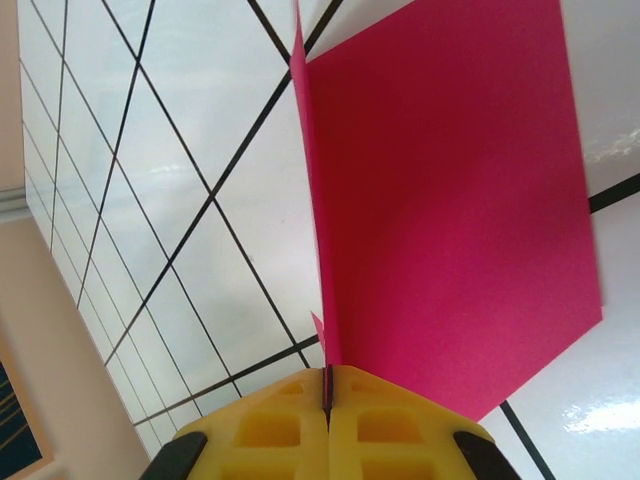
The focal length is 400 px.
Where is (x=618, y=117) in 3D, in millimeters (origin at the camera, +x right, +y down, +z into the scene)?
(71, -30, 93)

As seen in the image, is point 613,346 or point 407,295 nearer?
point 613,346

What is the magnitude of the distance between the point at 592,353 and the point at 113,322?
0.503 m

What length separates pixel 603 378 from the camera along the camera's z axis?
0.371 feet

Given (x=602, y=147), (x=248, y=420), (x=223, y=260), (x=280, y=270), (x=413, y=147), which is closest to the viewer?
(x=248, y=420)

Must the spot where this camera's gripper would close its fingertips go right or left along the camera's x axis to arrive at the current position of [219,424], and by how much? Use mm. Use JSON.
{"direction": "left", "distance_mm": 19}

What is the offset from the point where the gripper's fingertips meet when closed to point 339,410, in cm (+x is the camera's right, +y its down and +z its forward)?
(0.1, -0.5, -2.3)

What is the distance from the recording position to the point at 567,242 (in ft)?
0.348

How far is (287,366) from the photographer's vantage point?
0.231 m

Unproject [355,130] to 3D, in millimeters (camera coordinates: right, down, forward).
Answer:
(13, -41, 143)

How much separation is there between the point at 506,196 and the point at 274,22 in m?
0.114

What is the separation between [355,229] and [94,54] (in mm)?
259

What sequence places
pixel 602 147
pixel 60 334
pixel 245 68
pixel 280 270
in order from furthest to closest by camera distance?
pixel 60 334 > pixel 280 270 > pixel 245 68 > pixel 602 147

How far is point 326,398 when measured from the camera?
2.91 inches

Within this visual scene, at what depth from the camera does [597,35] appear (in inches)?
3.60

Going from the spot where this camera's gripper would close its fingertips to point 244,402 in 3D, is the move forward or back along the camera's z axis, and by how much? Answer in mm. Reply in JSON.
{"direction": "back", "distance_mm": 20}

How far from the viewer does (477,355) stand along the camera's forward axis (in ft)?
0.434

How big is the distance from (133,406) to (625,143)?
2.037ft

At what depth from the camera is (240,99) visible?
7.35 inches

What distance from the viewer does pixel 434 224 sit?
0.130 meters

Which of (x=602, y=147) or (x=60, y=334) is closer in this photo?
(x=602, y=147)

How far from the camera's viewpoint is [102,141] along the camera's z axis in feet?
1.070

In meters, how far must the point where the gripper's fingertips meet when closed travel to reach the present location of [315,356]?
0.119

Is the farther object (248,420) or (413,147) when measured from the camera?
(413,147)

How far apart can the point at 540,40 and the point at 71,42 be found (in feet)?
1.130

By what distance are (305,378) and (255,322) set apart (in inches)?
6.44

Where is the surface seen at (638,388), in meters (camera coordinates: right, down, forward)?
(0.088, 0.040, 0.108)
